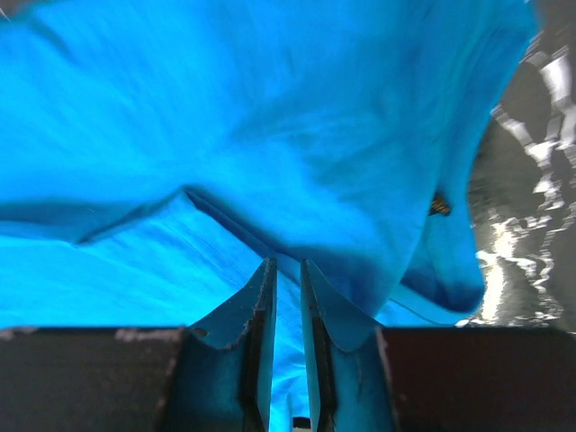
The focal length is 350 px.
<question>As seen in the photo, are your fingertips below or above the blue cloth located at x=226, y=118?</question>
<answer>In the photo, the fingertips are below the blue cloth located at x=226, y=118.</answer>
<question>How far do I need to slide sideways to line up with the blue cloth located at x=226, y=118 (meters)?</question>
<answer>Looks like 0.027 meters to the left.</answer>
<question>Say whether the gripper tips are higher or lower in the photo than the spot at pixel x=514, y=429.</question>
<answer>The gripper tips are higher in the photo.</answer>
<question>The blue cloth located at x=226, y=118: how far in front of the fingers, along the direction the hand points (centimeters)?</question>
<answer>Still 5.3 centimeters.</answer>
